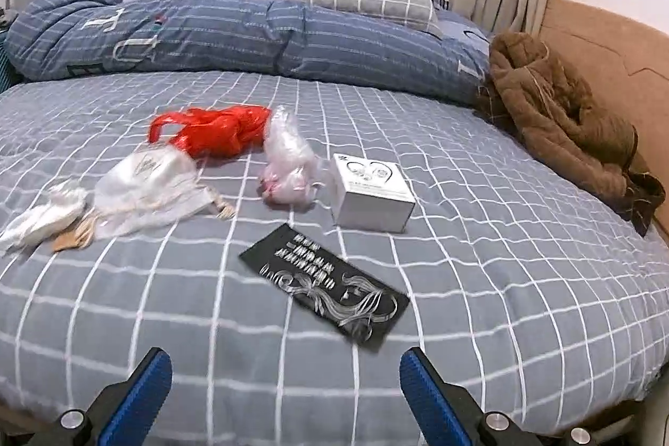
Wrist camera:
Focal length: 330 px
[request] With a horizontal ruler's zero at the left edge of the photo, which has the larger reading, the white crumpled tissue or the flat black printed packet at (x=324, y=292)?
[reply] the flat black printed packet
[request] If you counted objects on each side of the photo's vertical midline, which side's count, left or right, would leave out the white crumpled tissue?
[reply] right
